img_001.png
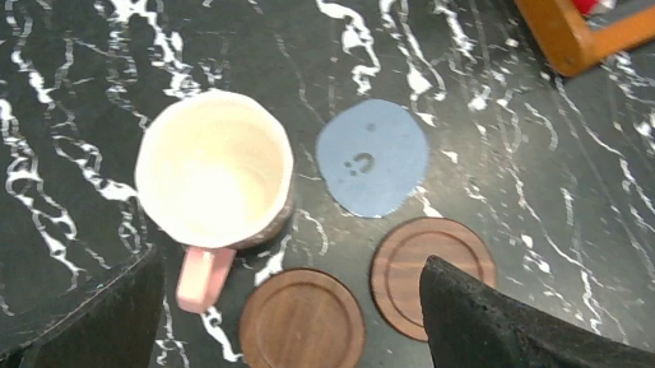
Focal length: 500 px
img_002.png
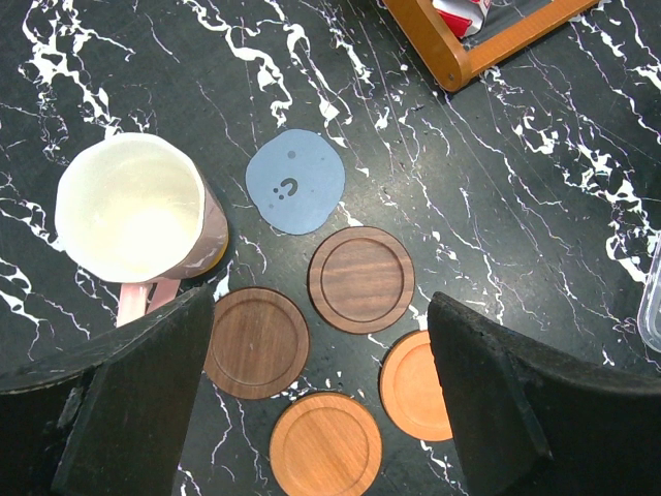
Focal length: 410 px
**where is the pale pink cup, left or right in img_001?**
left

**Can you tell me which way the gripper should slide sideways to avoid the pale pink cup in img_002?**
right

